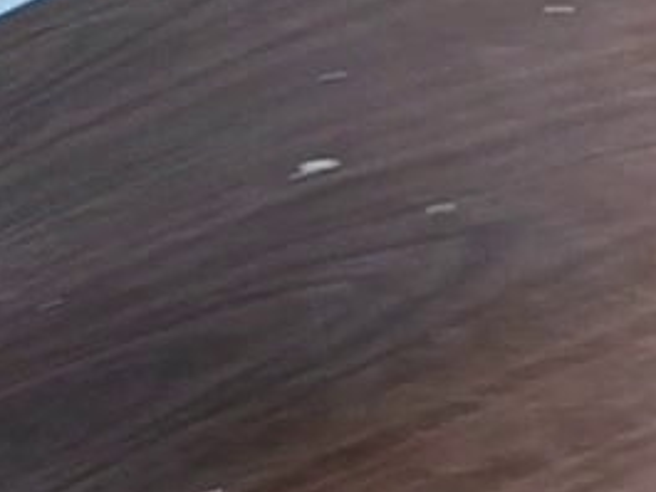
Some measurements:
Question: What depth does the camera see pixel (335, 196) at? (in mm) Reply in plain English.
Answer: The camera sees pixel (335, 196) at a depth of 343 mm.

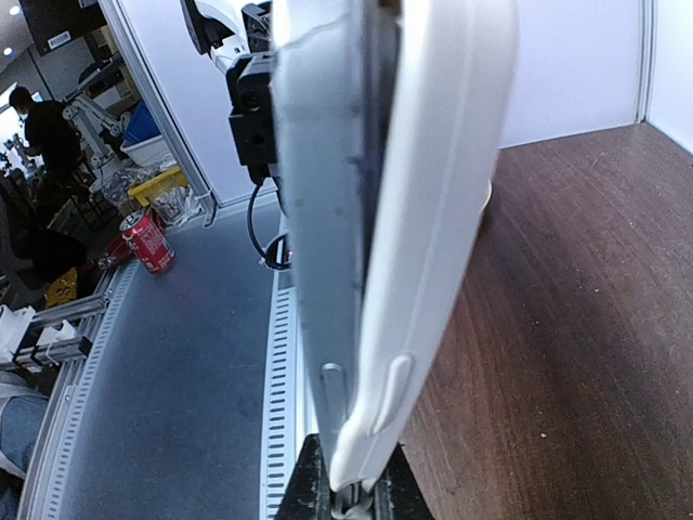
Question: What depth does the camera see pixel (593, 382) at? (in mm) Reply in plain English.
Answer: The camera sees pixel (593, 382) at a depth of 304 mm.

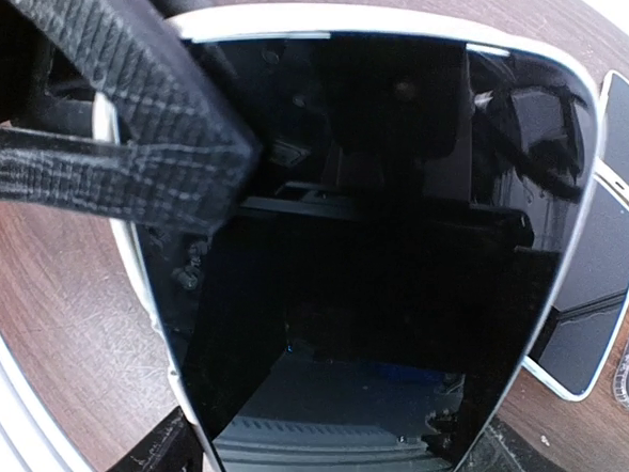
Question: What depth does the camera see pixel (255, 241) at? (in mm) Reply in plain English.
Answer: The camera sees pixel (255, 241) at a depth of 65 mm.

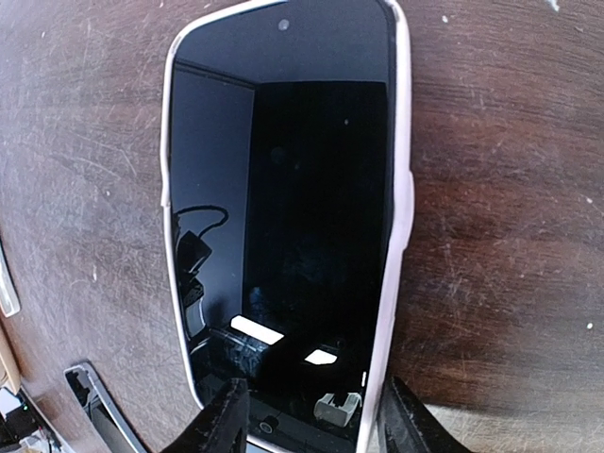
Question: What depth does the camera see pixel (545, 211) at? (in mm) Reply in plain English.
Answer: The camera sees pixel (545, 211) at a depth of 66 mm.

